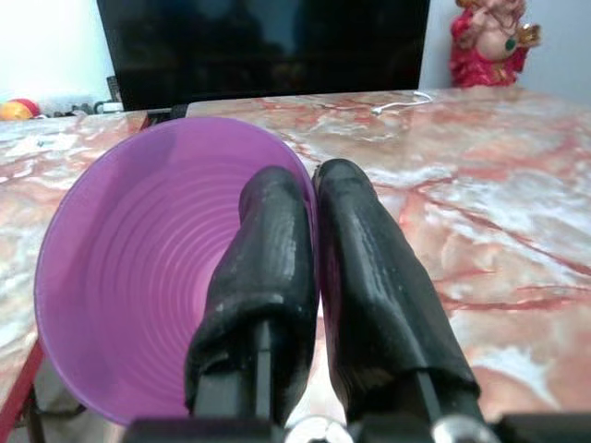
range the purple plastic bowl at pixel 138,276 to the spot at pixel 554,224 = 16.7 in
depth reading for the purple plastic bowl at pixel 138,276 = 4.6 in
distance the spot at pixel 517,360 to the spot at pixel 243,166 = 9.0 in
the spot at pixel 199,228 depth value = 5.2 in
